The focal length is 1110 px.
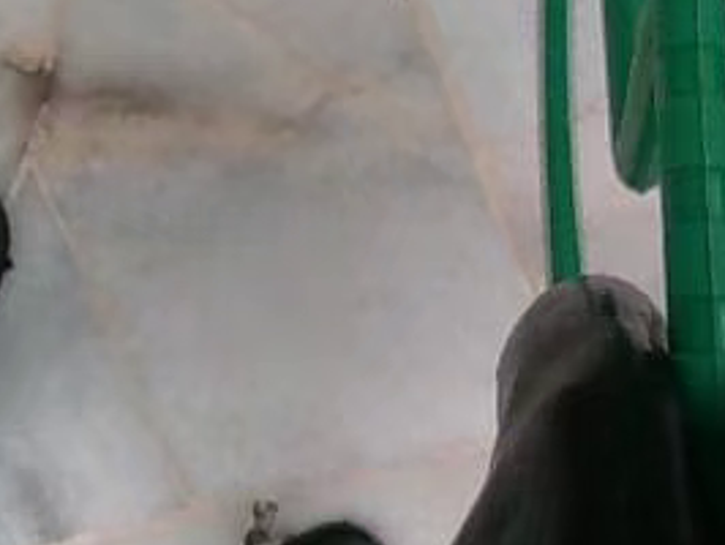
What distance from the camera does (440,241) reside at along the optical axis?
0.634m

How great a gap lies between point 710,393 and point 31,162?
2.032 feet

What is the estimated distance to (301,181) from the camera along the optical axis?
0.640m

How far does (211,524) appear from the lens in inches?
25.05

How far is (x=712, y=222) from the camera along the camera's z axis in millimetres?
72

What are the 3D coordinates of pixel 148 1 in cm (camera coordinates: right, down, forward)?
(-11.9, -15.4, 65.3)

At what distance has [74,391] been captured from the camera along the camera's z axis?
2.112 feet

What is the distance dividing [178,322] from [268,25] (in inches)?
6.96

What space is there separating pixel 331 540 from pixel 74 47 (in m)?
0.314

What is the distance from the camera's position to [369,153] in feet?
2.101

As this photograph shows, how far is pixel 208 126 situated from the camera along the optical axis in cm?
64.6

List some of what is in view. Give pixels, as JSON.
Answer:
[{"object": "green hanger", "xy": [660, 12]}]

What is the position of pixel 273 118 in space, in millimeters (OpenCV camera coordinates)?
(-49, -88, 645)

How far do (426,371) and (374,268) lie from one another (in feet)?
0.216

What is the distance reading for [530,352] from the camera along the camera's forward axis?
0.079 m
